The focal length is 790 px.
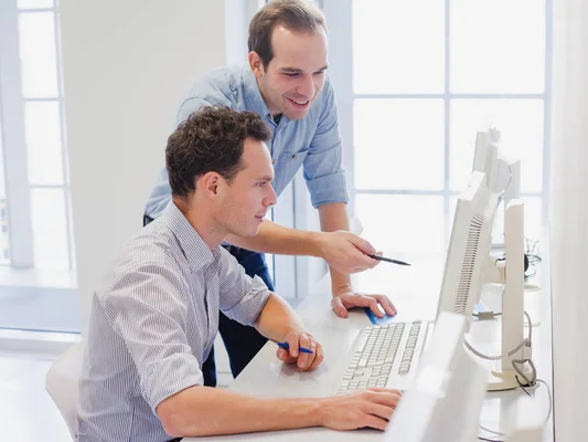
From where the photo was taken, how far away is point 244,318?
73.4 inches

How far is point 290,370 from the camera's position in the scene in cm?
164

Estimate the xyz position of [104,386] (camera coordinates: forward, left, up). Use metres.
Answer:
(1.53, 0.36, -0.32)

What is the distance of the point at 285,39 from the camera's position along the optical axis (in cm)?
190

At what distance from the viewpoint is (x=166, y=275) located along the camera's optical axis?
4.90ft

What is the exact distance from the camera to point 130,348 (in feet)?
4.57

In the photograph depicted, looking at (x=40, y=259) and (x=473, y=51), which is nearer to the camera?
(x=473, y=51)

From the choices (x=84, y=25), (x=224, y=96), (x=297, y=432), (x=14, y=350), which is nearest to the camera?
(x=297, y=432)

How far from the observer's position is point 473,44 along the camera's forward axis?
3226 millimetres

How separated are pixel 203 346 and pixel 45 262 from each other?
2725mm

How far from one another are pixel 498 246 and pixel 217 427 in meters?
1.48

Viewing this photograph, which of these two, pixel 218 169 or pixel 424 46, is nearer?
pixel 218 169

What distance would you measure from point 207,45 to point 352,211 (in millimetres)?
963

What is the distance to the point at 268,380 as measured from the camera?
1.59 metres

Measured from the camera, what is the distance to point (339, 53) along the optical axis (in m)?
3.35

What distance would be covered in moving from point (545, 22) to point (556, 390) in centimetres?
216

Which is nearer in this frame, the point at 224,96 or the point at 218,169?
the point at 218,169

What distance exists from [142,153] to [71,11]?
0.63 metres

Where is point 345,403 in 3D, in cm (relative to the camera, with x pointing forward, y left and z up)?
(132, -9, -30)

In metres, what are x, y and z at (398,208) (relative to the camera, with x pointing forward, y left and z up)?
(3.44, -0.45, 0.06)

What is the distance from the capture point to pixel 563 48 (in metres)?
1.79

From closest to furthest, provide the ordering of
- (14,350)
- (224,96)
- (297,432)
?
1. (297,432)
2. (224,96)
3. (14,350)

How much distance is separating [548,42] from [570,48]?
2050mm
